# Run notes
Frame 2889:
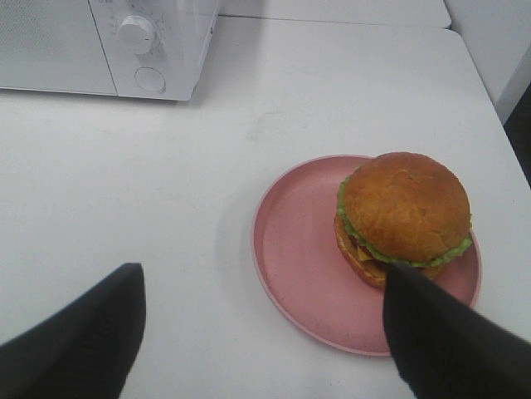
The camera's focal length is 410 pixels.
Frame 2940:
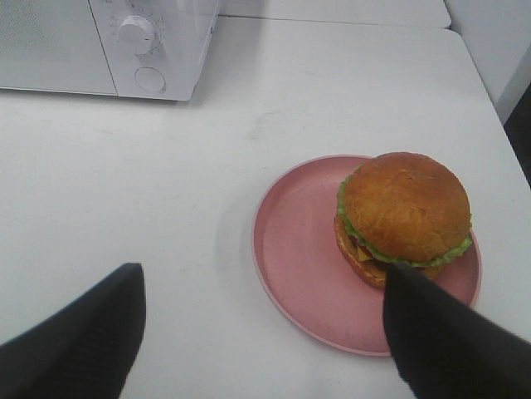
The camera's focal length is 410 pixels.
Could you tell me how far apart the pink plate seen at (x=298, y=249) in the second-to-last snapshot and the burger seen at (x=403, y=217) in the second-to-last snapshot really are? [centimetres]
11.5
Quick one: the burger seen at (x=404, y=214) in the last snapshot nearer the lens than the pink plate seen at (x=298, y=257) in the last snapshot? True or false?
True.
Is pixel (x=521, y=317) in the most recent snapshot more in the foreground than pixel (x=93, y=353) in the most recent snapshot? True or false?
False.
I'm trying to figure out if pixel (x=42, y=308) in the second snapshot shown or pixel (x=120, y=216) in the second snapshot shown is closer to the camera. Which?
pixel (x=42, y=308) in the second snapshot shown
